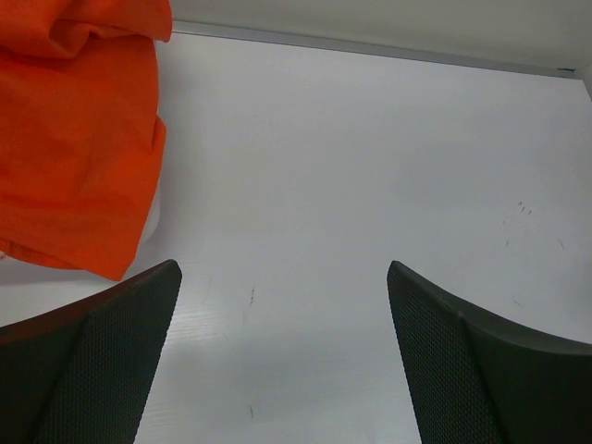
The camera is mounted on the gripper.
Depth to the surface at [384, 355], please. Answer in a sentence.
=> The range from the camera to the surface at [384, 355] is 47.5 cm.
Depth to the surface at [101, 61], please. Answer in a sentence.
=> The range from the camera to the surface at [101, 61] is 30.6 cm.
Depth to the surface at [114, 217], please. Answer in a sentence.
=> The range from the camera to the surface at [114, 217] is 31.2 cm.
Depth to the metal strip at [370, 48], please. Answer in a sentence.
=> The range from the camera to the metal strip at [370, 48] is 64.4 cm.
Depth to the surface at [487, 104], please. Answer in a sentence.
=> The range from the camera to the surface at [487, 104] is 68.5 cm.
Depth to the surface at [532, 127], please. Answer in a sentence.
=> The range from the camera to the surface at [532, 127] is 70.2 cm.
